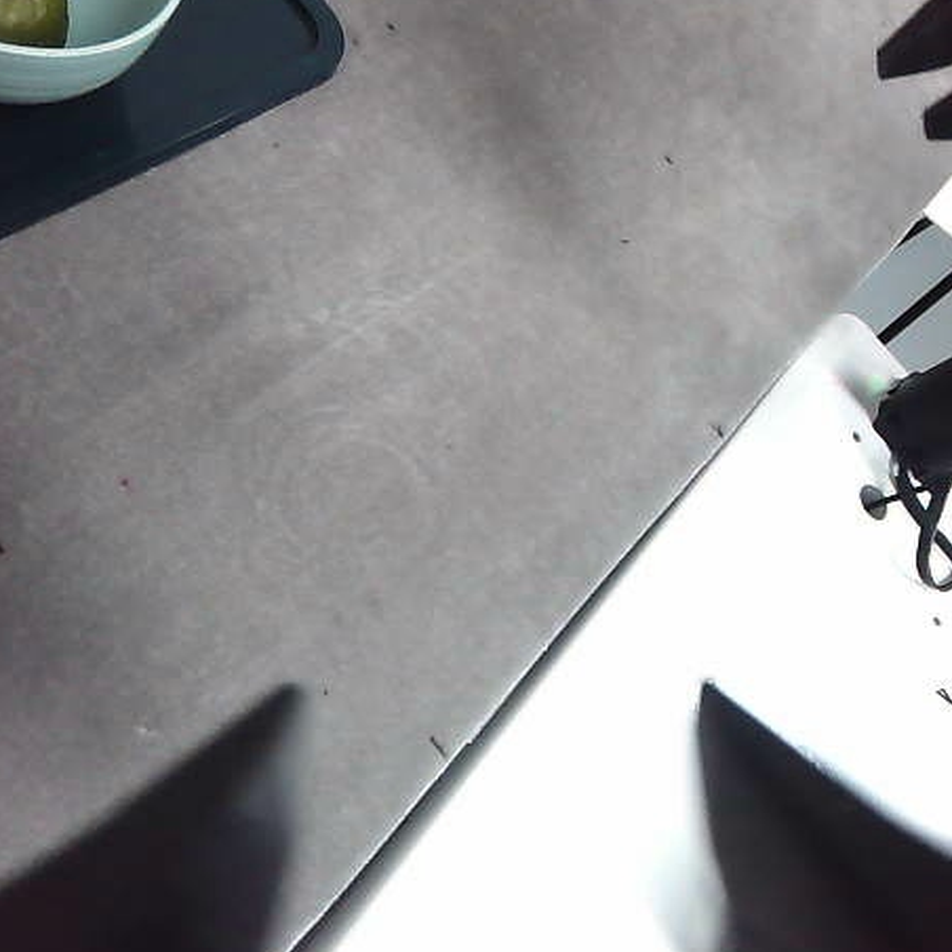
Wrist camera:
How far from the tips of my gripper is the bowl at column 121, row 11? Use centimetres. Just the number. 33.9
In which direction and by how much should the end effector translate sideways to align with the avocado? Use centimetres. left 16.6
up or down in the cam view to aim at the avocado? up
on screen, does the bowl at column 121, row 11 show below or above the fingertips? above
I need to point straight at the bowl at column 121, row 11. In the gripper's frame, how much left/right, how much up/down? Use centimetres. left 14.1, up 10.8
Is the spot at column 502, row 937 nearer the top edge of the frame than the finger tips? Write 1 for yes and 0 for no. 0
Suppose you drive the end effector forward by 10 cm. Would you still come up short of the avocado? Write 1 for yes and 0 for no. 1
